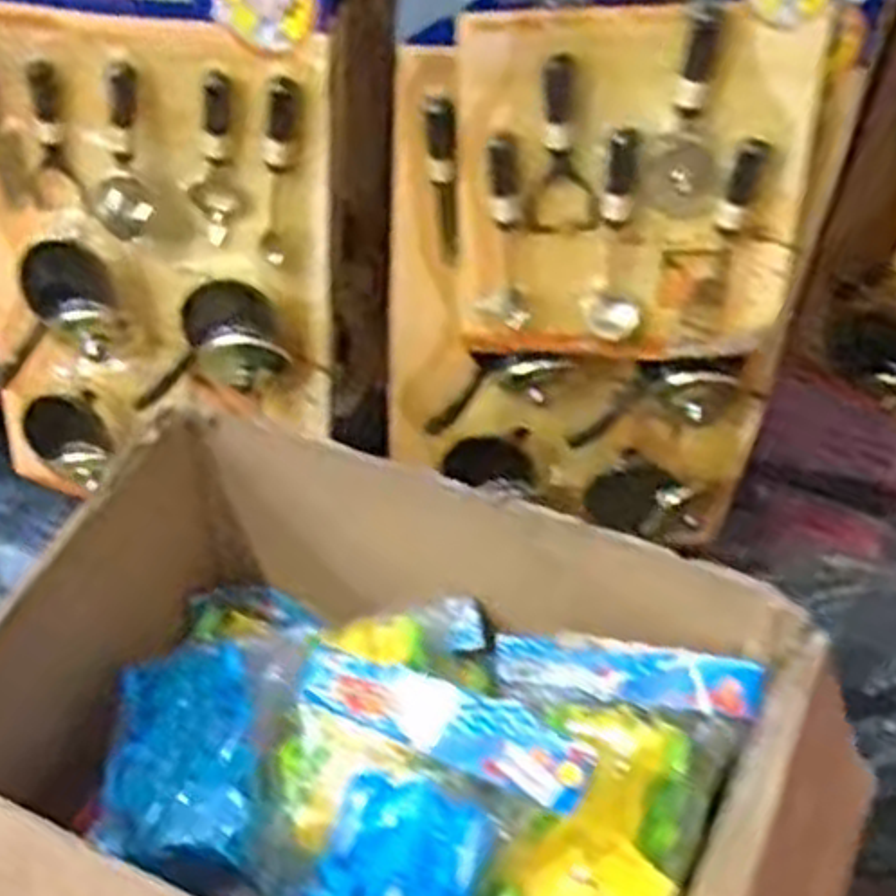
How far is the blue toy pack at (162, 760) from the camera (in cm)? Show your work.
Edges: (201, 643), (167, 879)
Actual size ~ 15.3 cm
Size in the image = sqrt((201 - 167)**2 + (879 - 643)**2) = 238 px
Focal length ~ 1190 px
Distance from the camera = focal length * actual size / size in the image = 1190 * 15.3 / 238 = 76.5 cm
